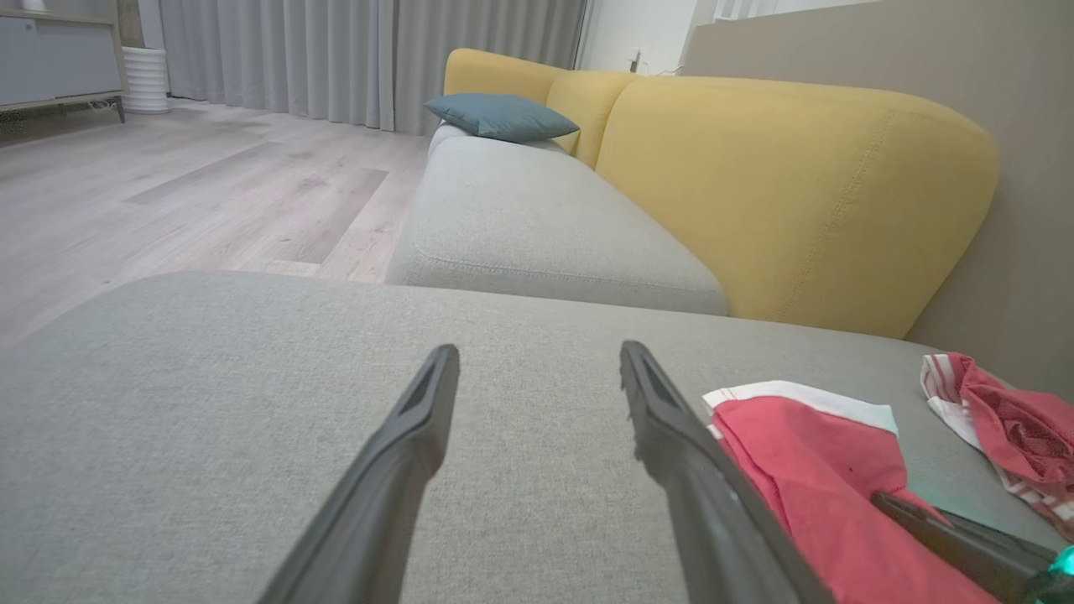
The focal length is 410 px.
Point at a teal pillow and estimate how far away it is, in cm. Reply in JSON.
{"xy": [493, 116], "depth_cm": 153.9}
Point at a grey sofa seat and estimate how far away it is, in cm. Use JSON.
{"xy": [199, 395], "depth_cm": 24.3}
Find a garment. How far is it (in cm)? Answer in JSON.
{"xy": [810, 441], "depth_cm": 24.1}
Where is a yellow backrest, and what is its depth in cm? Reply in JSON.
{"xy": [818, 185], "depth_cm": 59.6}
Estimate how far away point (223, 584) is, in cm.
16.2
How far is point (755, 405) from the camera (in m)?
0.249
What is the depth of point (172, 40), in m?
2.824
